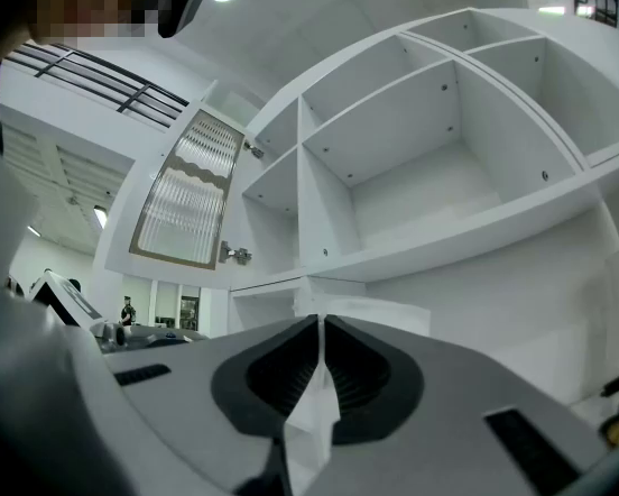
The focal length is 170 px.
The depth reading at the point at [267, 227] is 613 millimeters.
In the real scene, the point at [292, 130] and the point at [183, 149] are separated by 444 millimeters, point to point.
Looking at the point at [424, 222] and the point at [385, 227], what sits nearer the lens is the point at [424, 222].
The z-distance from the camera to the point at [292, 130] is 645 millimeters.
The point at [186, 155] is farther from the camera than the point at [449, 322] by 127 millimeters.
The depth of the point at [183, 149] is 420 millimeters.
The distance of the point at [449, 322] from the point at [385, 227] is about 296 millimeters.
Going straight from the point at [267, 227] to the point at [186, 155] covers 363 millimeters.
